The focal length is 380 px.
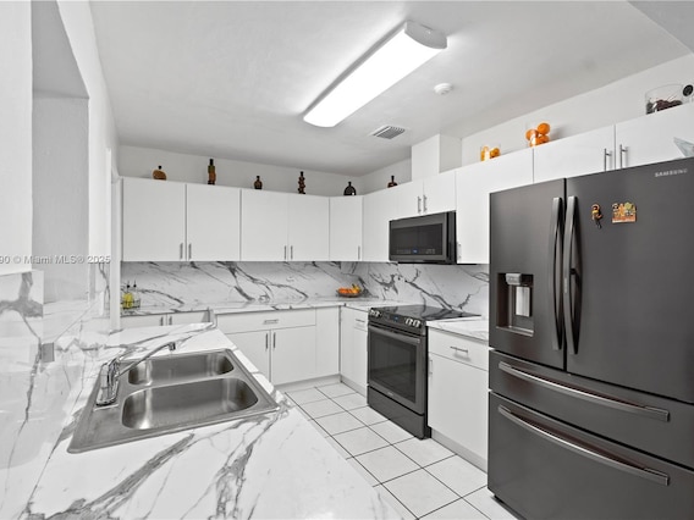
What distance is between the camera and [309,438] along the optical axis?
1.01 m

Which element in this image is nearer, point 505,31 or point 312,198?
point 505,31

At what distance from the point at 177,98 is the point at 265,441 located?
98.4 inches

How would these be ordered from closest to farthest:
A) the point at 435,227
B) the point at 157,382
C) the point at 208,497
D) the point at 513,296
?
the point at 208,497
the point at 157,382
the point at 513,296
the point at 435,227

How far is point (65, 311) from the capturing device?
3.51ft

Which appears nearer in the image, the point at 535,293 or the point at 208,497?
the point at 208,497

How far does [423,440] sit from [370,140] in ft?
8.47

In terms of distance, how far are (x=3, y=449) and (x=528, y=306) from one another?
6.85 ft

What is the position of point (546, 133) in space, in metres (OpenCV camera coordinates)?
(1.36, -0.86, 2.60)

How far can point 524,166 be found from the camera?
251 cm

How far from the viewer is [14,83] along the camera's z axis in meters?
0.58

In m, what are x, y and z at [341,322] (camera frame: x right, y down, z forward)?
(-0.06, 0.69, 4.18)

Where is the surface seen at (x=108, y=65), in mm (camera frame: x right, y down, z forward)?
(-1371, -1118, 2167)

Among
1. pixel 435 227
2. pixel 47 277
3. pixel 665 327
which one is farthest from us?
pixel 435 227

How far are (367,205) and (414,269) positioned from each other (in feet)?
2.94

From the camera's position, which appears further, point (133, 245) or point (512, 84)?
point (133, 245)

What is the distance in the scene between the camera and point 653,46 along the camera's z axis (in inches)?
78.1

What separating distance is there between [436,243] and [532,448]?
1658 millimetres

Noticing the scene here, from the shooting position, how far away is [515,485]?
199 cm

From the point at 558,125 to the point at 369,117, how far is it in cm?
134

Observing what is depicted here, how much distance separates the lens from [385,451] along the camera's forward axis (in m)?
2.72

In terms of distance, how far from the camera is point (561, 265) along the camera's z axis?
1.75m

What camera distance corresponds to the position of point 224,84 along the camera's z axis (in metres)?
2.42
